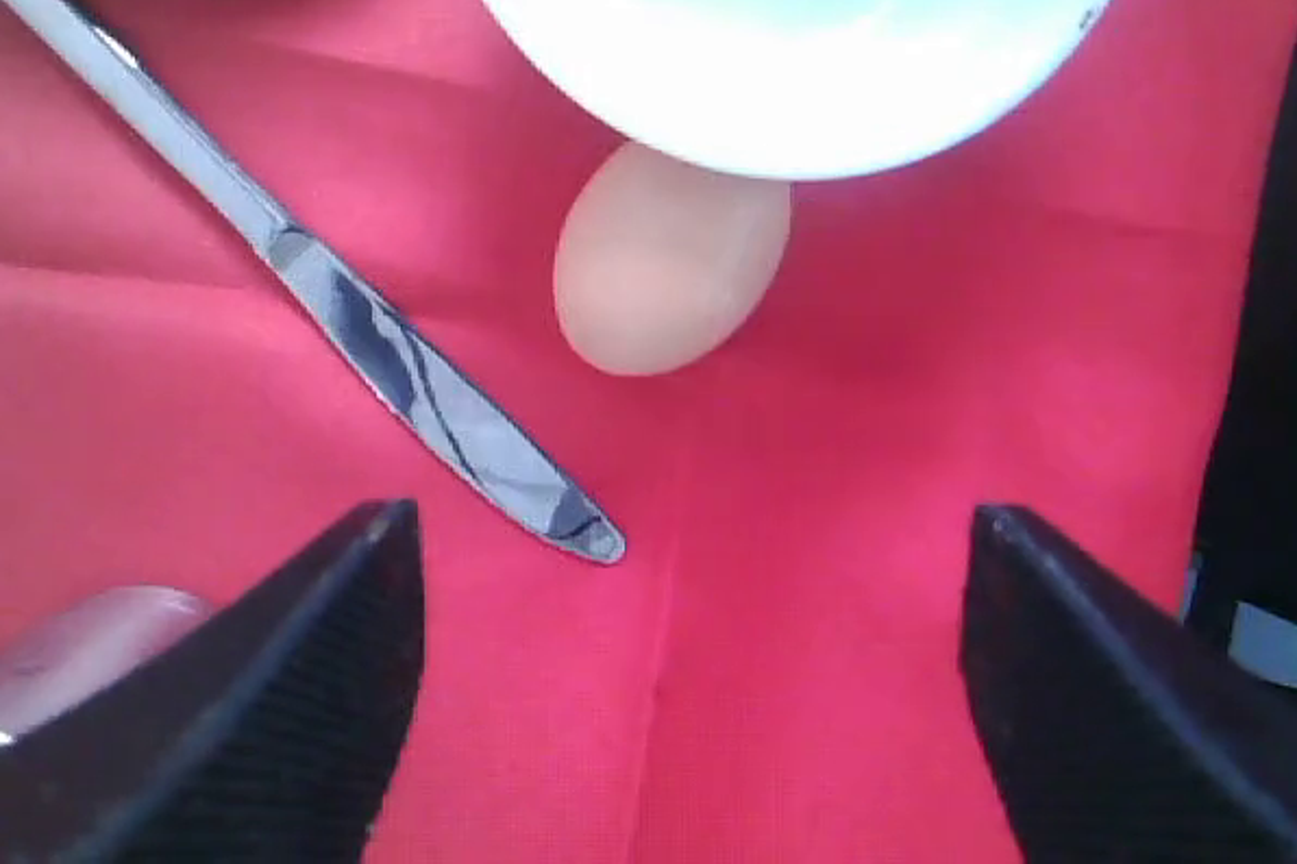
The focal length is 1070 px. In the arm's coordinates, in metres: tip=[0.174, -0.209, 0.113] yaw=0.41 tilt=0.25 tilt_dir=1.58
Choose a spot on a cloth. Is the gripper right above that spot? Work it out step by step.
Cloth: pixel (997, 321)
Spot straight below the gripper: (652, 387)
Error right in the image: about 0.080 m
Error up in the image: about 0.009 m
Image right, in the arm's axes = (cos(yaw), sin(yaw)) = (cos(0.41), sin(0.41)) = (0.917, 0.399)
Image up, in the arm's axes = (-sin(yaw), cos(yaw)) = (-0.399, 0.917)
Move = error right * image right + error up * image up = 0.080 * (0.917, 0.399) + 0.009 * (-0.399, 0.917) = (0.070, 0.040) m
Target = tip + move = (0.174, -0.209) + (0.070, 0.040) = (0.244, -0.169) m
Distance to move = sqrt(0.070^2 + 0.040^2) = 0.081 m
Lined up (within 0.02 m)? 0.081 >= 0.02, so no
